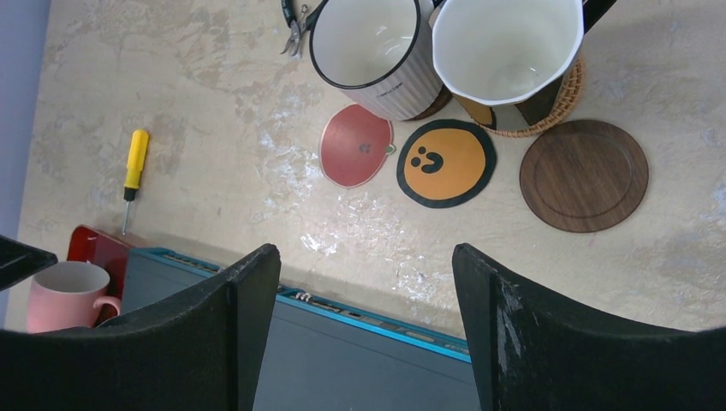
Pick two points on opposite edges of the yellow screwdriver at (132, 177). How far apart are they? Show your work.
Actual span ≈ 15.3 cm
Edge pixels: (122, 234), (142, 129)
Span in pixels = √((142 - 122)² + (234 - 129)²) = 107 px
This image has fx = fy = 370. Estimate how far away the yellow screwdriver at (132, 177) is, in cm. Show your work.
Depth = focal length × actual span / span in pixels = 370 × 15.3 / 107 = 52.9 cm
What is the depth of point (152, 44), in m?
0.528
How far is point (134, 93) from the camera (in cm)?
53.9
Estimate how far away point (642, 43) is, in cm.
28.4
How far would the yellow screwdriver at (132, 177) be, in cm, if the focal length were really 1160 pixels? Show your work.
Depth = focal length × actual span / span in pixels = 1160 × 15.3 / 107 = 165.9 cm
